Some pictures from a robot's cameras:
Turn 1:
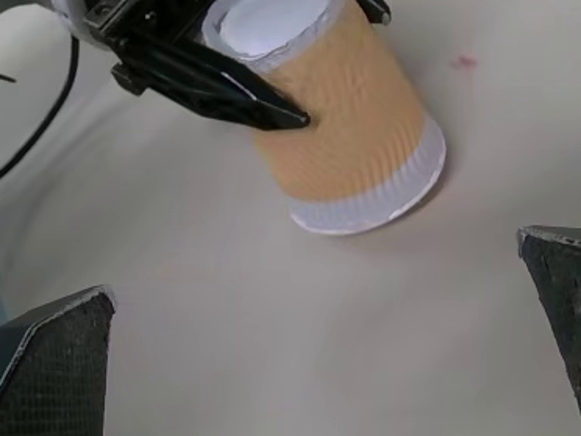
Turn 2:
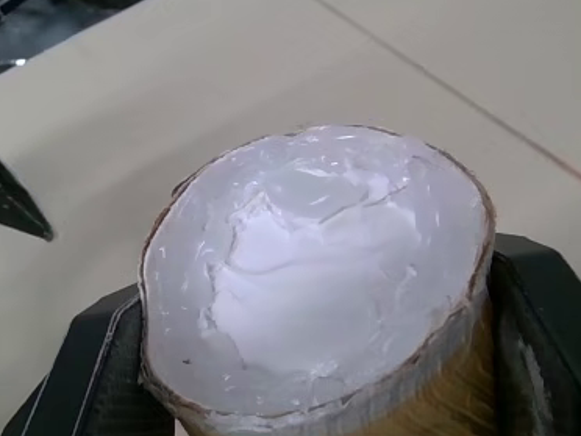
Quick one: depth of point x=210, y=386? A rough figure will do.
About 73 millimeters.
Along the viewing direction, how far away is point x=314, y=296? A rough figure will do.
I'd say 79 millimeters.
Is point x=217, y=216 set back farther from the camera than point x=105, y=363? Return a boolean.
True
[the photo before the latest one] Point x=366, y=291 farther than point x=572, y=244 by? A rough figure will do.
Looks like 166 millimeters.
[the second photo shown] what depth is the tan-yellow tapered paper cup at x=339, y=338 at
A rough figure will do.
Its depth is about 74 millimeters.
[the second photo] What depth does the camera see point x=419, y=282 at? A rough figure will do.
75 millimeters from the camera.
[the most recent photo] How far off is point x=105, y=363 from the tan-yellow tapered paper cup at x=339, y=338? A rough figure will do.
I'd say 29 millimeters.
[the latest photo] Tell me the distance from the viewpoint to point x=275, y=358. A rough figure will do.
74 millimeters from the camera.
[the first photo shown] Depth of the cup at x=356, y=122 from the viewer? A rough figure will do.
Close to 237 millimeters.
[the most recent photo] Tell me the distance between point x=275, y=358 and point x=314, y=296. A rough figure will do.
About 10 millimeters.
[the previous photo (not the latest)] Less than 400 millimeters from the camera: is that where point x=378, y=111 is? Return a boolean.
True
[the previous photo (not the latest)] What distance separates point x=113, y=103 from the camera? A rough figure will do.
Maybe 379 millimeters.
